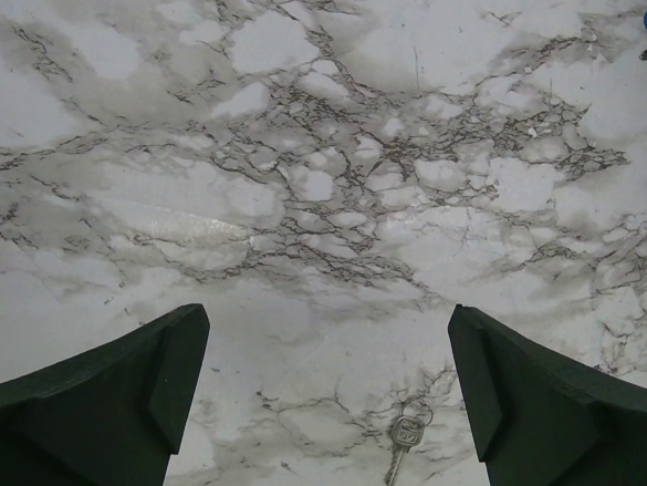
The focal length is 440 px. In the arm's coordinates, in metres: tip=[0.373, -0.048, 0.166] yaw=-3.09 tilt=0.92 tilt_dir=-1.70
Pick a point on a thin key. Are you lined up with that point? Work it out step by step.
Thin key: at (406, 433)
Spot straight below the gripper: (288, 294)
Gap right in the picture ≈ 0.085 m
Gap up in the picture ≈ -0.103 m
Picture right, in the arm's axes = (cos(yaw), sin(yaw)) = (cos(-3.09), sin(-3.09)) = (-0.999, -0.052)
Picture up, in the arm's axes = (-sin(yaw), cos(yaw)) = (0.052, -0.999)
Move = gap right · picture right + gap up · picture up = 0.085 · (-0.999, -0.052) + (-0.103) · (0.052, -0.999) = (-0.090, 0.098) m
New position = tip + move = (0.373, -0.048) + (-0.090, 0.098) = (0.283, 0.050) m
Length of the move = √((-0.090)² + 0.098²) = 0.133 m
Lined up (within 0.02 m)? 0.133 ≥ 0.02, so no
